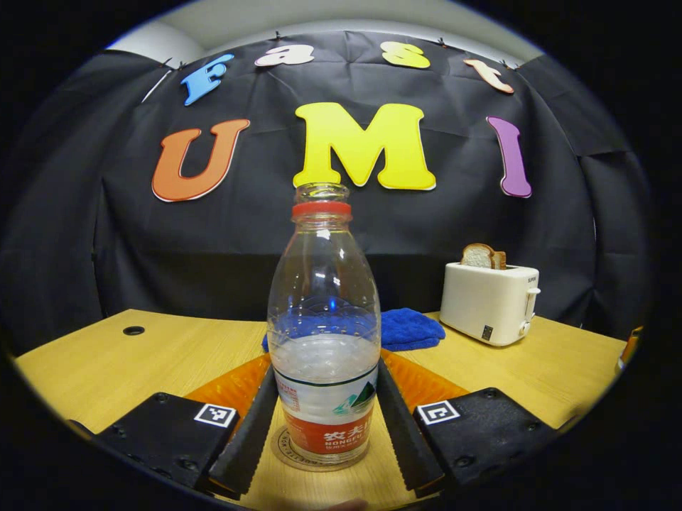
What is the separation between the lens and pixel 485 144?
0.453 m

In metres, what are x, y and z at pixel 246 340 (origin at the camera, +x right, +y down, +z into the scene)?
(-0.176, 0.183, 0.371)

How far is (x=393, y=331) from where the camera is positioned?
38.9 centimetres

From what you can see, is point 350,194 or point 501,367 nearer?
point 501,367

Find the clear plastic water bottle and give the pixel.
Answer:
(324,334)

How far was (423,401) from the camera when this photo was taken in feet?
0.245

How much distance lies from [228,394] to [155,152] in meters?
0.748

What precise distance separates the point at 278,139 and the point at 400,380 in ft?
1.898

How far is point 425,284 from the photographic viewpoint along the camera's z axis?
0.496 metres

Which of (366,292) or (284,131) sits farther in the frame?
(284,131)

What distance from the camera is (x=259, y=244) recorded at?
46.4 cm

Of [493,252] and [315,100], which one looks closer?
[493,252]

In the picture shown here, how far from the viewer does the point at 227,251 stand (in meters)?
0.457

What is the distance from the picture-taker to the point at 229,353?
31.0 cm

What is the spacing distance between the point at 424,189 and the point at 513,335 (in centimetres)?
39.9

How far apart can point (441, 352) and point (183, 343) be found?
463 millimetres

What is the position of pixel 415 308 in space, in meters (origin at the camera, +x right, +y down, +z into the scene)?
(0.181, 0.145, 0.512)

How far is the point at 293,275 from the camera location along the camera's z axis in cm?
9.8
